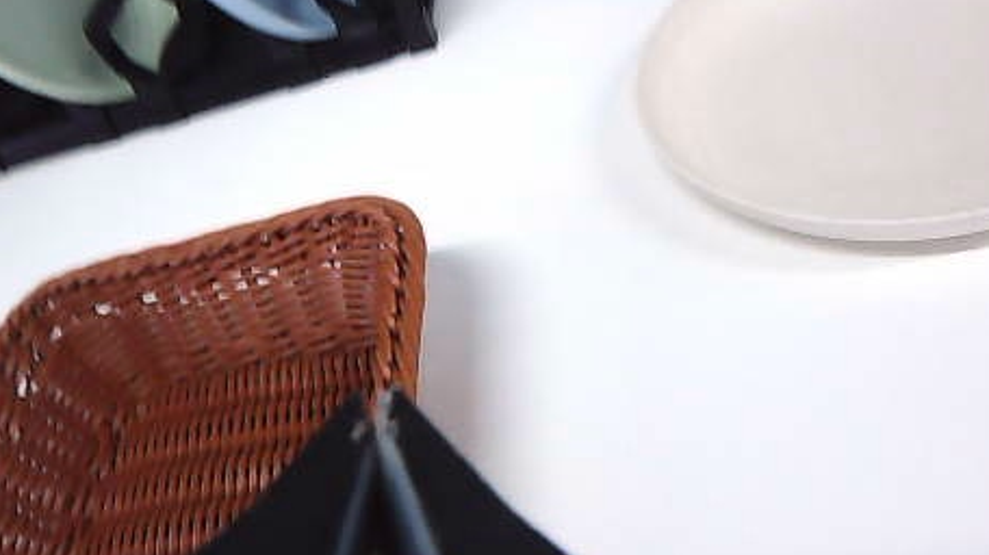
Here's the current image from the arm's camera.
- sideways alignment to the basket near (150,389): 101mm left
- the basket forward distance from tips along the tool axis: 275mm
